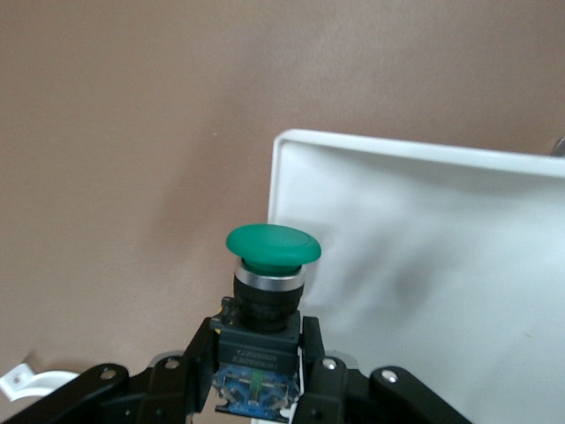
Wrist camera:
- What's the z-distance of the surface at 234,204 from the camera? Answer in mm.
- Looks like 262 mm.
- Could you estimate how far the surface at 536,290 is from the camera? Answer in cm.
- Somewhere near 22.0 cm.
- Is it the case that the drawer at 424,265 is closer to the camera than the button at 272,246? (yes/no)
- no
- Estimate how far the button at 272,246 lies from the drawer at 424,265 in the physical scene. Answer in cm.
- Approximately 14.4 cm.
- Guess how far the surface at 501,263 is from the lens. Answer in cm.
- Around 22.2 cm.
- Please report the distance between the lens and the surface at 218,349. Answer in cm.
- Close to 13.8 cm.
